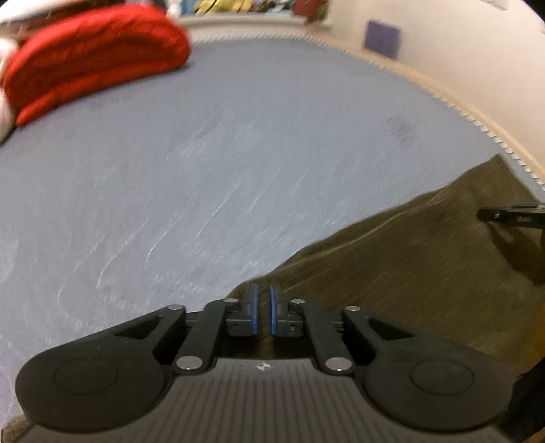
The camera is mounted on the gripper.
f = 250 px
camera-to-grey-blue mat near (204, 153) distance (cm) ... 30.5
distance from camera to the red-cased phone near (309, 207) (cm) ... not in this picture
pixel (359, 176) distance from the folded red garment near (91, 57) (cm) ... 70.3
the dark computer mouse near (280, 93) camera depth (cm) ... no dark computer mouse in view
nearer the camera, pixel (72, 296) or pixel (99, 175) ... pixel (72, 296)
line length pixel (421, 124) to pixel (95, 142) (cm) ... 62.5
